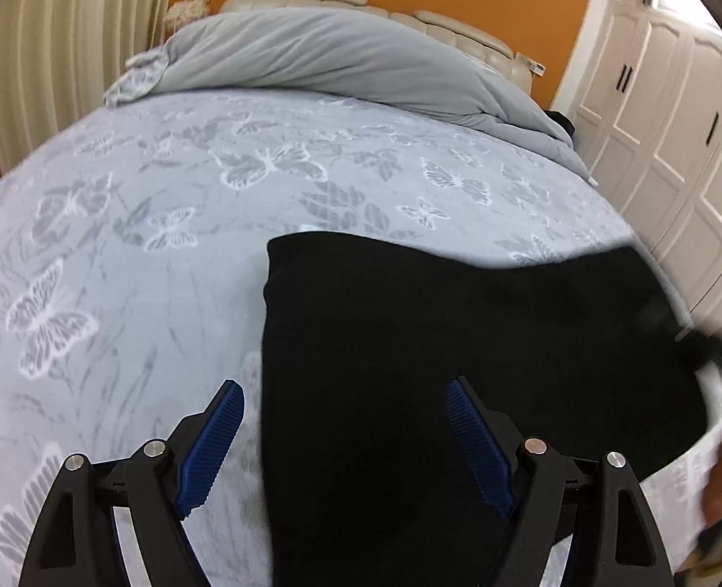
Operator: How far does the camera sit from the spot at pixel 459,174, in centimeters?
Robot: 48.3
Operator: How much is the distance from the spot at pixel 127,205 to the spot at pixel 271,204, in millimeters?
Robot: 161
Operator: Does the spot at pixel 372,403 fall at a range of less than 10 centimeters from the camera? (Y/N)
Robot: N.
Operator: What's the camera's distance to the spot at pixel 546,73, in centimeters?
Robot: 146.8
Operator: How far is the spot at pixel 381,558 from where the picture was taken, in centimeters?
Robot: 10.9
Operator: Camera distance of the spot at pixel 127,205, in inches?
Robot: 9.9
